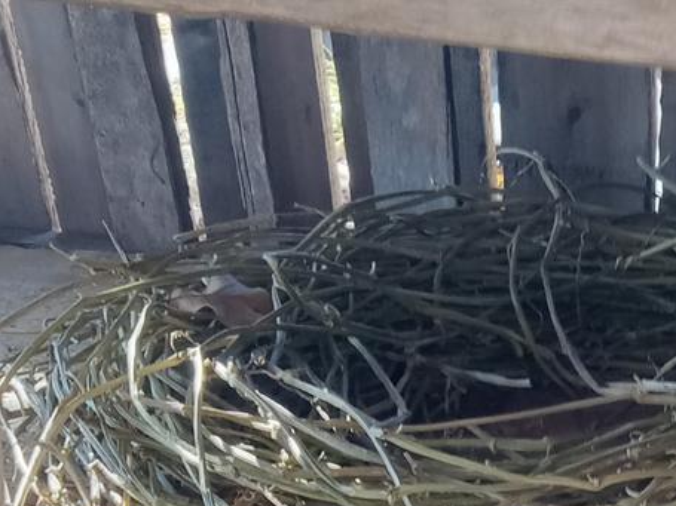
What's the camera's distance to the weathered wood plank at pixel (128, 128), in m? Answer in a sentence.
The weathered wood plank at pixel (128, 128) lies at roughly 2.356 metres from the camera.
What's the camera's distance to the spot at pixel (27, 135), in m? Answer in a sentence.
The spot at pixel (27, 135) lies at roughly 2.481 metres from the camera.
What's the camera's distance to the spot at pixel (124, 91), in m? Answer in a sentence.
The spot at pixel (124, 91) lies at roughly 2.331 metres from the camera.
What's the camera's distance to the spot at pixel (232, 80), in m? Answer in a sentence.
The spot at pixel (232, 80) lies at roughly 2.280 metres from the camera.
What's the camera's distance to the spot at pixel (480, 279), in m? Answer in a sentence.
The spot at pixel (480, 279) lies at roughly 2.059 metres from the camera.
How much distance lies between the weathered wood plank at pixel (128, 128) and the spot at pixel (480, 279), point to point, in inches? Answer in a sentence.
In the real scene, the weathered wood plank at pixel (128, 128) and the spot at pixel (480, 279) are separated by 21.9 inches, point to point.
